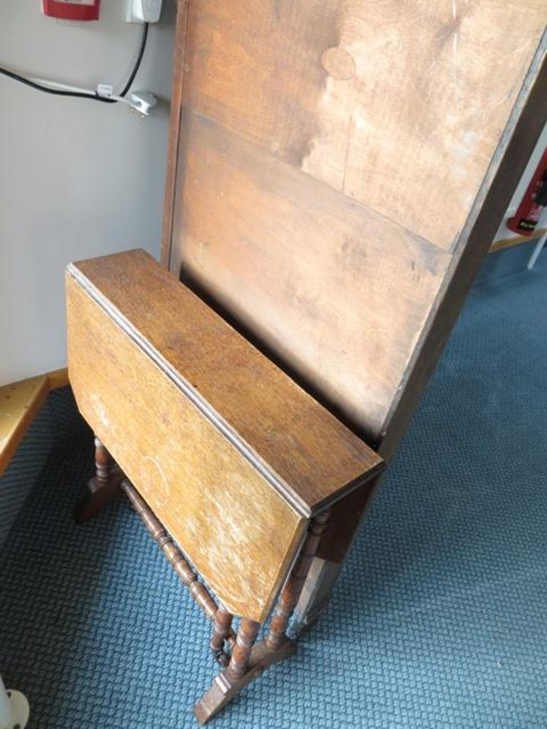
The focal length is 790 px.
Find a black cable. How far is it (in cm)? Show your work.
Location: (137, 61)
Endpoints: (122, 97), (147, 23)
Size in the image = √((147 - 122)² + (97 - 23)²) = 78 px
True size ≈ 14.0 cm
Distance from the camera = focal length · true size / size in the image = 790 · 14.0 / 78 = 141.8 cm
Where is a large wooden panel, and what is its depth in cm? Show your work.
Location: (180, 464)
Endpoints: (66, 277), (276, 592)
Size in the image = √((276 - 66)² + (592 - 277)²) = 379 px
True size ≈ 60.5 cm
Distance from the camera = focal length · true size / size in the image = 790 · 60.5 / 379 = 126.1 cm
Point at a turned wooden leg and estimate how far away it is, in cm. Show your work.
Location: (248, 633)
Endpoints: (201, 723), (328, 513)
Size in the image = √((328 - 201)² + (723 - 513)²) = 245 px
True size ≈ 44.2 cm
Distance from the camera = focal length · true size / size in the image = 790 · 44.2 / 245 = 142.5 cm
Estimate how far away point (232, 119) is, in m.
1.245
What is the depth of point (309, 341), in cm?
125.4
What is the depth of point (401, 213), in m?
1.069
